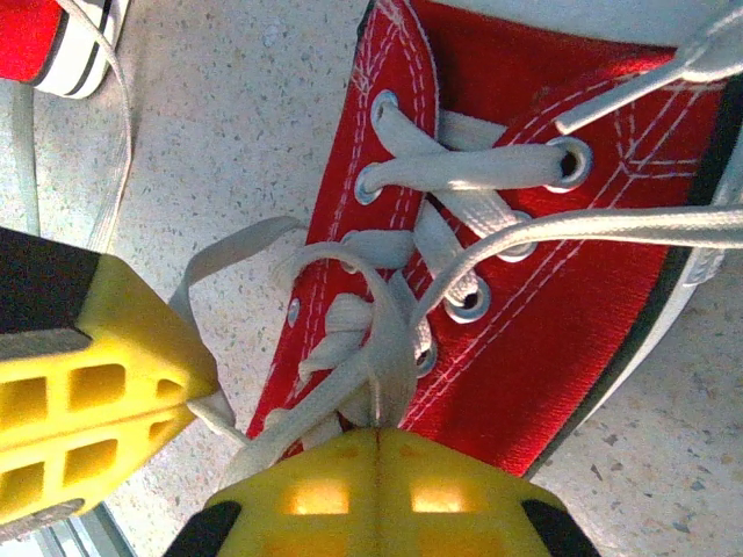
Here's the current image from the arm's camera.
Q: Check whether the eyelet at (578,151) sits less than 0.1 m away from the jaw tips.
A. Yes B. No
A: A
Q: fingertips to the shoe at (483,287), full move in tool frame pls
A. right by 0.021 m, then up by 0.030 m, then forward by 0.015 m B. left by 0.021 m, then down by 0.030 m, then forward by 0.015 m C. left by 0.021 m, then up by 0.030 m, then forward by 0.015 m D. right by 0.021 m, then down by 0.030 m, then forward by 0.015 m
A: A
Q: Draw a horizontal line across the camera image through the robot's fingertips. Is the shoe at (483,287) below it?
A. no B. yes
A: A
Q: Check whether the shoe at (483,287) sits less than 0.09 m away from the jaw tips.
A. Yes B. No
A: A
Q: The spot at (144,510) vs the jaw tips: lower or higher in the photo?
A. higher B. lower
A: B
